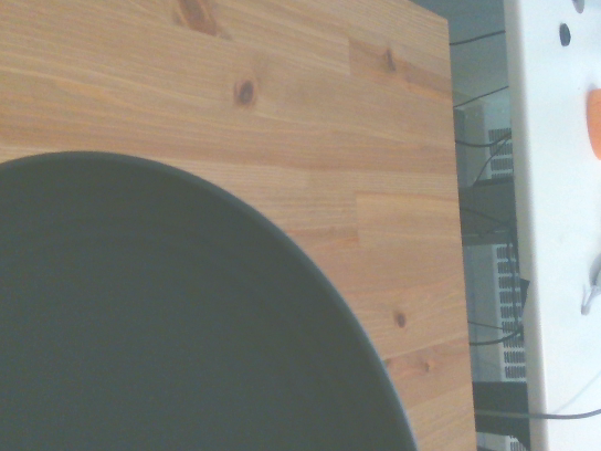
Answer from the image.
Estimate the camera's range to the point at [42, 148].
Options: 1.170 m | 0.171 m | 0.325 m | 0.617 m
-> 0.325 m
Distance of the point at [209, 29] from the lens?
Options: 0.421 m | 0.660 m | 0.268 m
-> 0.421 m
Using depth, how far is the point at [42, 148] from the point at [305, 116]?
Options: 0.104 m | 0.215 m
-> 0.215 m
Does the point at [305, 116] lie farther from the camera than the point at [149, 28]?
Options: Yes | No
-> Yes
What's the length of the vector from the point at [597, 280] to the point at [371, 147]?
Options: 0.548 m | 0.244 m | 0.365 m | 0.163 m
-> 0.548 m
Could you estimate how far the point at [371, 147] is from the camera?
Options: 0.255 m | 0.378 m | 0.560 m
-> 0.560 m
